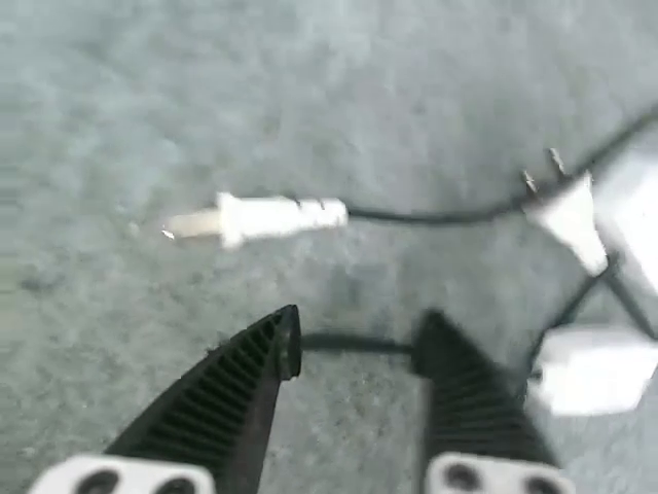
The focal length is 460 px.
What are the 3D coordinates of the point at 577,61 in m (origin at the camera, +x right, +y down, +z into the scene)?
(0.088, -0.069, 0.171)

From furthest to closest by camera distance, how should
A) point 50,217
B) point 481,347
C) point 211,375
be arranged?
point 481,347 → point 50,217 → point 211,375

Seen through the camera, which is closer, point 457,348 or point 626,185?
point 457,348

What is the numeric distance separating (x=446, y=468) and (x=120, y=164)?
0.388 ft

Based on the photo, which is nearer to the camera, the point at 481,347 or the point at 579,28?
the point at 579,28

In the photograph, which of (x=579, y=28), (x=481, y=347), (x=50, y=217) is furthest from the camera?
(x=481, y=347)

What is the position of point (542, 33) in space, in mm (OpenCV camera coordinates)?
(72, -76, 164)

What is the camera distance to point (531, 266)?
189 mm

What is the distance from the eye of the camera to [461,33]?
0.16 meters

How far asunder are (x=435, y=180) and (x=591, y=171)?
70 mm

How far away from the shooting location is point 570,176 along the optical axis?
183 millimetres

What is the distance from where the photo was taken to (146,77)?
133mm

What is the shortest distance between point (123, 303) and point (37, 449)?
5.8cm

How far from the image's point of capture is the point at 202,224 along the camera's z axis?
147mm

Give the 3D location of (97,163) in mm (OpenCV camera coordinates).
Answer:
(-70, -24, 135)

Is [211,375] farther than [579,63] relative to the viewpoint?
No

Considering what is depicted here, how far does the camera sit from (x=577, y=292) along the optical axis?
7.93 inches

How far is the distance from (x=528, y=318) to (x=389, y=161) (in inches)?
3.72

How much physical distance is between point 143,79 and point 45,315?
0.252 ft

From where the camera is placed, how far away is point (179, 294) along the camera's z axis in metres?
0.15

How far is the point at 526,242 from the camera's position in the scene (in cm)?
18.5

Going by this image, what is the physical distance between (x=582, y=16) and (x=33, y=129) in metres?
0.18

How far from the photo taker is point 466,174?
16.9cm
